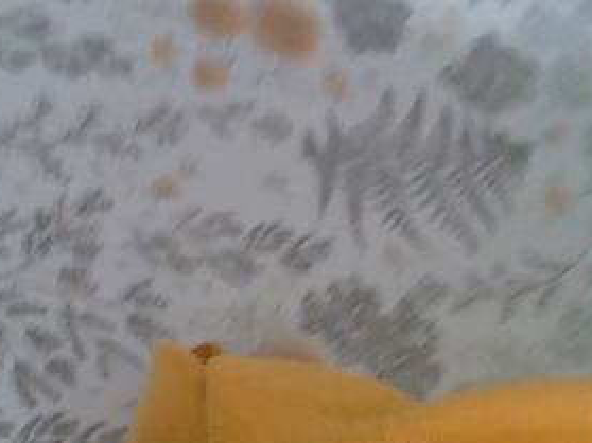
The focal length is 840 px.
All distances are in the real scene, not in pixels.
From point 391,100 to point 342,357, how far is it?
0.154m

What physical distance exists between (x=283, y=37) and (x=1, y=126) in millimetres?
166

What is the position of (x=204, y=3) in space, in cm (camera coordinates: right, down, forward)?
(-5.0, -11.9, 45.0)

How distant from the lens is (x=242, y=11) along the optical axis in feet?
1.506

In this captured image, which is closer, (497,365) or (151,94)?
(151,94)

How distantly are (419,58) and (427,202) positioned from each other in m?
0.091

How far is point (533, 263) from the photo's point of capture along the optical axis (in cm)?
49.5

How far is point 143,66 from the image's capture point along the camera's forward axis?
423 millimetres

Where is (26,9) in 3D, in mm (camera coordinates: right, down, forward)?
(-134, -106, 404)

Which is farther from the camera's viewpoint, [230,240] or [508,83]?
[508,83]

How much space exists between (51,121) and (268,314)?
5.55 inches

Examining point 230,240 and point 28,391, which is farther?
point 230,240

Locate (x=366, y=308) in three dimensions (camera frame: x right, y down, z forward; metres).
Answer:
(0.035, 0.045, 0.438)

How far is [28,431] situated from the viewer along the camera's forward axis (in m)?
0.349

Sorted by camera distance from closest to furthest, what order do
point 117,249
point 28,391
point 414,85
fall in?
1. point 28,391
2. point 117,249
3. point 414,85

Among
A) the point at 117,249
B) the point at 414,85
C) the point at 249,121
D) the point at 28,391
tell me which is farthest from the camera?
the point at 414,85

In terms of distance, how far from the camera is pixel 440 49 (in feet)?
1.684

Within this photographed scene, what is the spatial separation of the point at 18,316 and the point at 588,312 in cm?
32.4

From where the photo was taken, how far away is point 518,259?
491 millimetres

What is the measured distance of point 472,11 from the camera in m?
0.534

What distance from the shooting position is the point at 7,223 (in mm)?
370

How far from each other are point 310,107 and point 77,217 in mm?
146

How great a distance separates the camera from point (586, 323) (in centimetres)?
49.8
